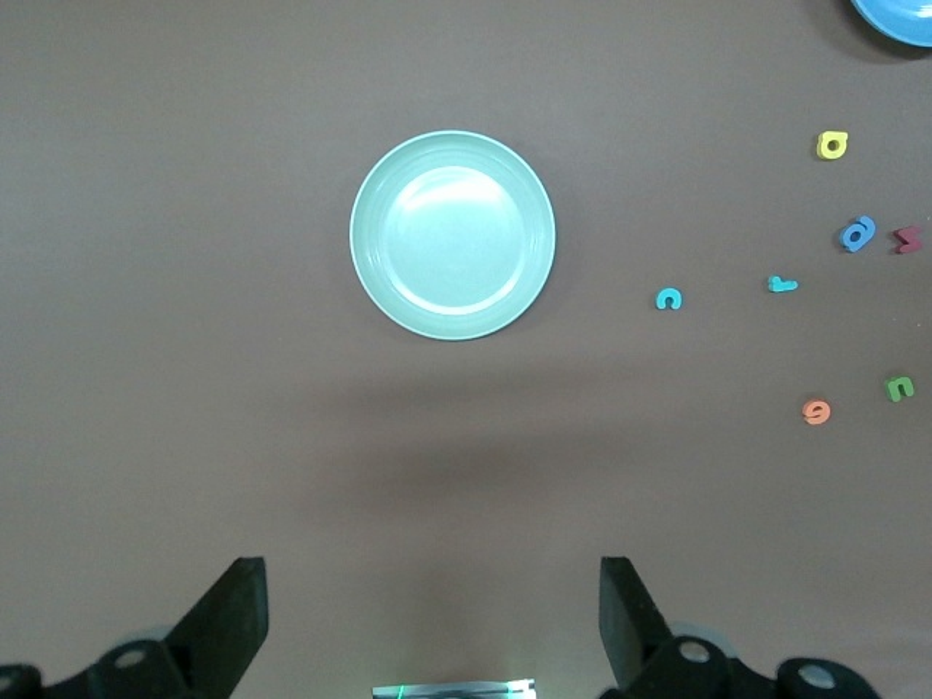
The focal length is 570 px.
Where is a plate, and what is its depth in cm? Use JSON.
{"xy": [452, 224], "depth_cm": 55.7}
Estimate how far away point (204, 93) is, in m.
0.54
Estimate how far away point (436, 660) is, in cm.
65.8
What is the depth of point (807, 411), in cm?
59.3
